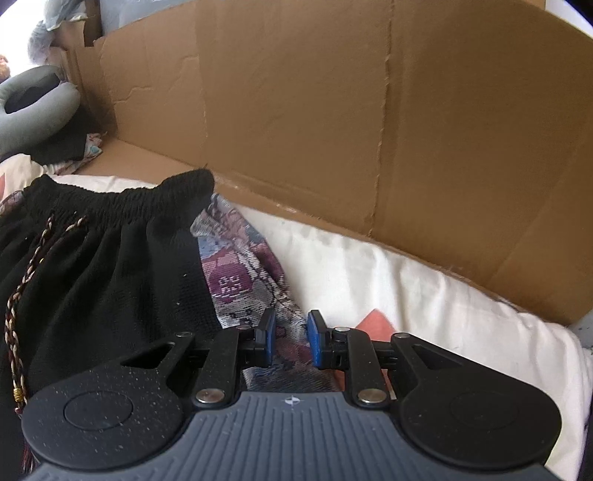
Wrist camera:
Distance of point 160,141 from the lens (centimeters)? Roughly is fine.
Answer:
36 centimeters
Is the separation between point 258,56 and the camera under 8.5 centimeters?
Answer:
No
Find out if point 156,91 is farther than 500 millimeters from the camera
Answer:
No
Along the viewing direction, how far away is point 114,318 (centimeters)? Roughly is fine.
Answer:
15 centimeters
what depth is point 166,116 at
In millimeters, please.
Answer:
315 millimeters
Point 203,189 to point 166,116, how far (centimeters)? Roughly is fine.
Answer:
20 centimeters
